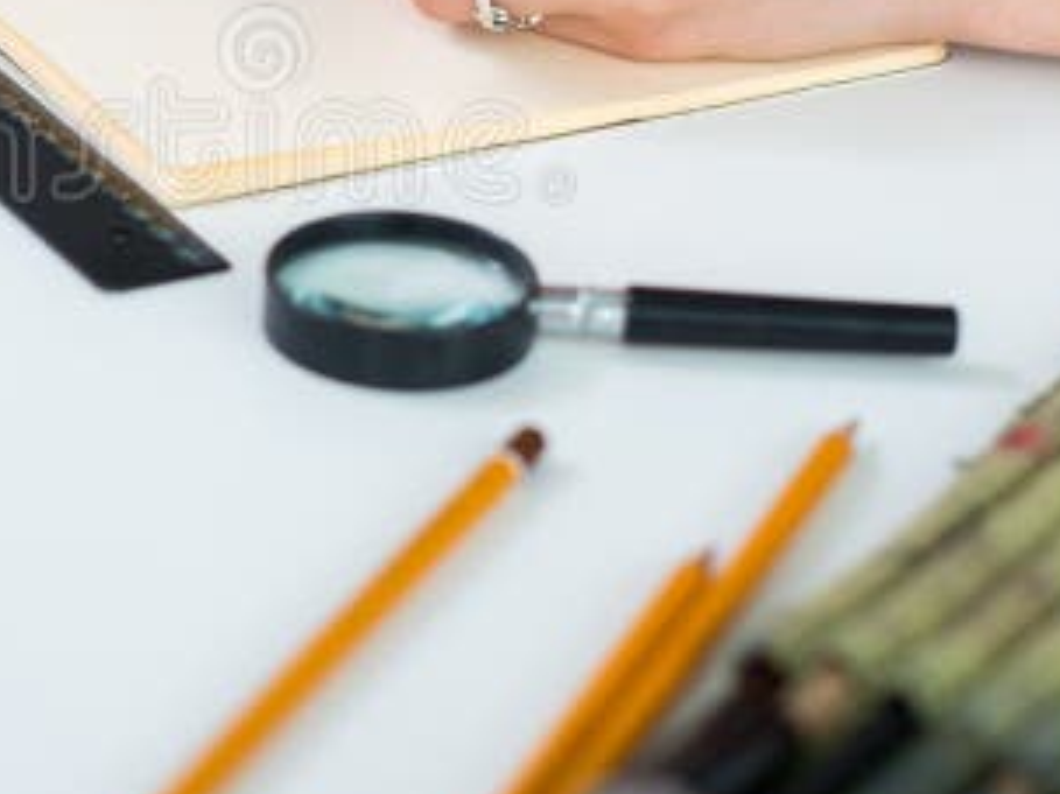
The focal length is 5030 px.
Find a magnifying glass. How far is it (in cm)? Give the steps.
Position in the image: (502, 306)
Edge pixels: (264, 299), (956, 334)
Span in the image = sqrt((956 - 264)**2 + (334 - 299)**2) = 693 px
Physical span ~ 14.7 cm
Depth = focal length * physical span / span in the image = 5030 * 14.7 / 693 = 106.7 cm
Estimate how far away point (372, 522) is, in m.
1.011
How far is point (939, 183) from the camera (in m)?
1.134
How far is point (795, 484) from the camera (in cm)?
101.5
